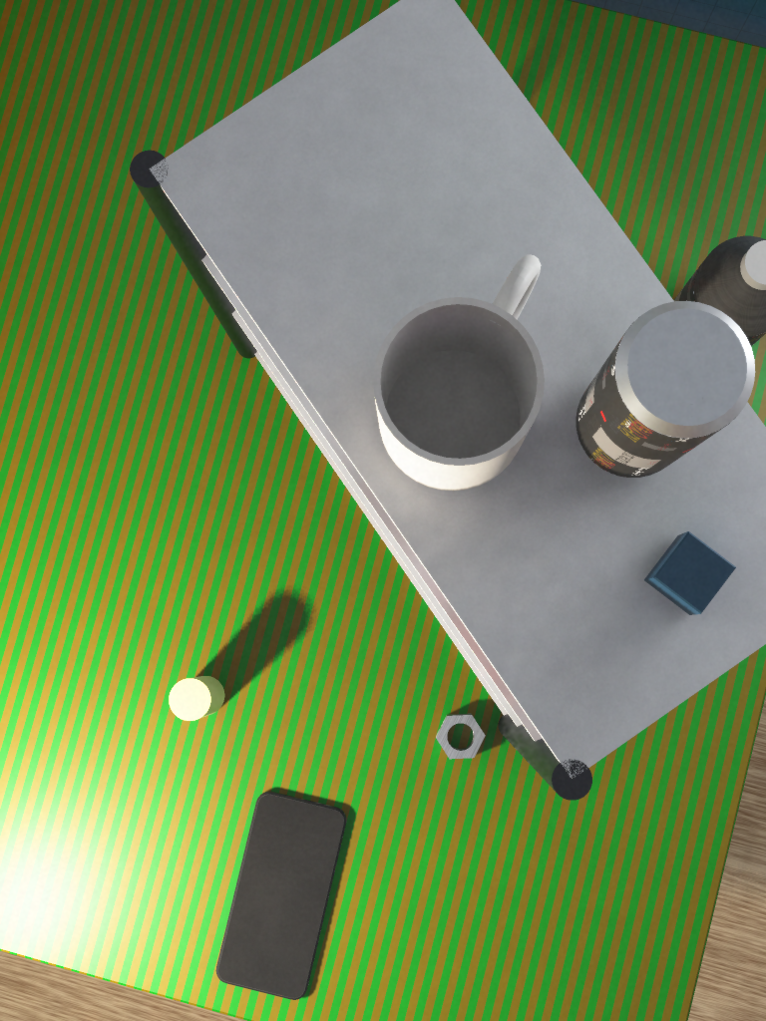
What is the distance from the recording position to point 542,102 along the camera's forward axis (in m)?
1.072

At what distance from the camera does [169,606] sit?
1.040 metres

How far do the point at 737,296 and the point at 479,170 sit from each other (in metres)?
0.317

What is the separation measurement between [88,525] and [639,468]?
565mm

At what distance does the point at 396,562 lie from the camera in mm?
1039

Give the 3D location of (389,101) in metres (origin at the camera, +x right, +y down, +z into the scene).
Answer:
(0.003, -0.200, 0.660)

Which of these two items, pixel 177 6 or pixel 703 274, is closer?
pixel 703 274

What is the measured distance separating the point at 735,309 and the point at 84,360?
497mm

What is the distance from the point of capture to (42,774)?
1.030 m

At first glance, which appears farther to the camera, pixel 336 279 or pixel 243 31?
pixel 243 31

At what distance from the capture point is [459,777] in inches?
40.26

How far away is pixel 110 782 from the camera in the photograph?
1.028 m

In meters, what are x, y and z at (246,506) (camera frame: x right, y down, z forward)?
(-0.106, -0.003, 1.046)

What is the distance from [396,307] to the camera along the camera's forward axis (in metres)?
0.650

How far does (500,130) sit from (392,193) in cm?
6.1

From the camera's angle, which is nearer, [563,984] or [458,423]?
[458,423]

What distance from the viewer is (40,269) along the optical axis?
106.8 centimetres
